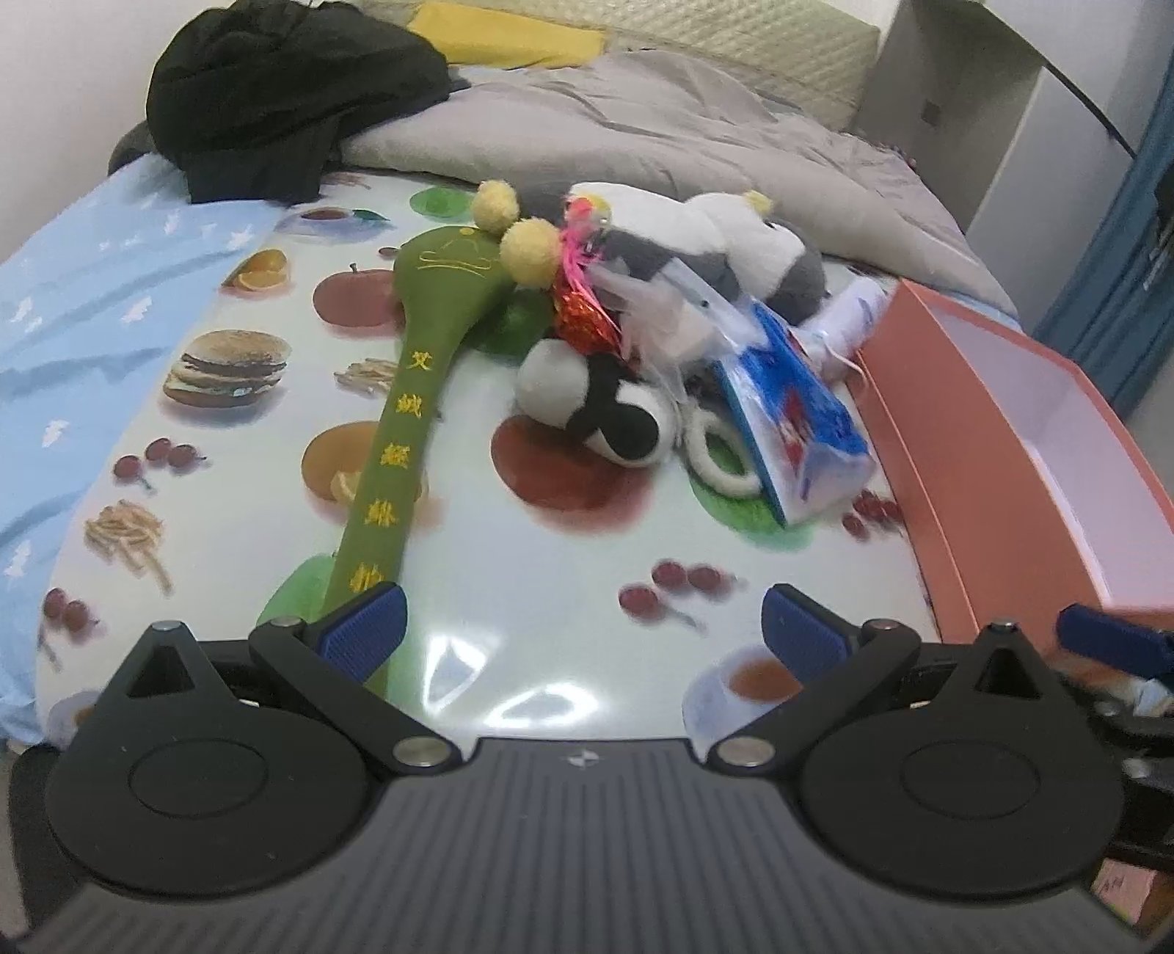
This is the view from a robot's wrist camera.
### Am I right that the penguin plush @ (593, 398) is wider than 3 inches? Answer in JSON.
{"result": false}

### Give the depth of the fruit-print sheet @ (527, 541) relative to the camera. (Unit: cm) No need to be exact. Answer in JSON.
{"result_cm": 29}

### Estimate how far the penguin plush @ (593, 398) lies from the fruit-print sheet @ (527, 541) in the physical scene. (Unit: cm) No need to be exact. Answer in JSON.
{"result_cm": 9}

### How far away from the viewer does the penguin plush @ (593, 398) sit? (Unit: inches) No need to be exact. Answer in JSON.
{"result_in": 13}

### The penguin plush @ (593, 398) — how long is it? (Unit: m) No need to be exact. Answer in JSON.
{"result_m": 0.11}

